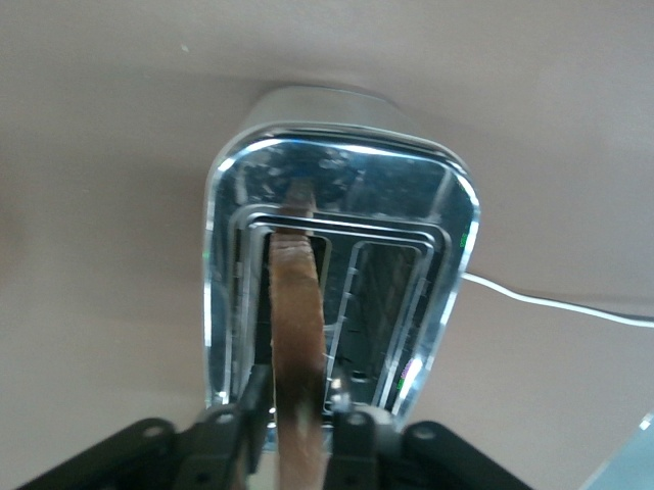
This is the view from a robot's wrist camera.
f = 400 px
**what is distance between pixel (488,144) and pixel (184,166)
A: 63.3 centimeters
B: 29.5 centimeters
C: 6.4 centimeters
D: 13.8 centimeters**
B

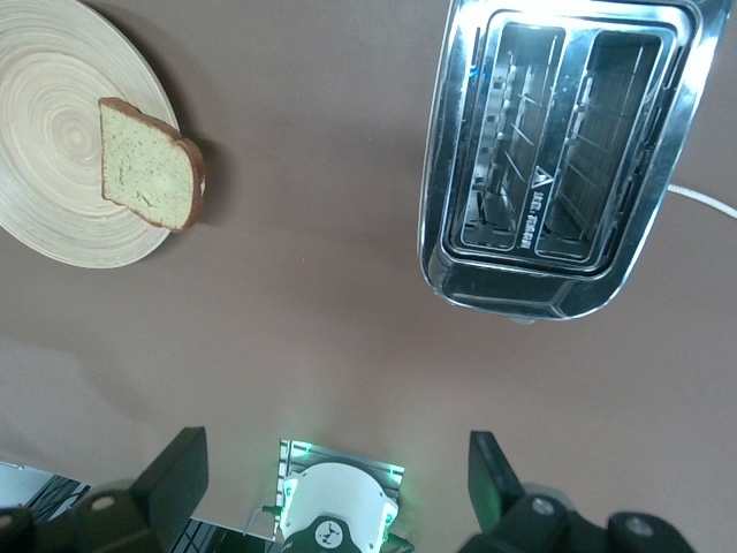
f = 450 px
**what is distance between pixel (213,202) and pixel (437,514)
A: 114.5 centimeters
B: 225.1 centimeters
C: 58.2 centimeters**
C

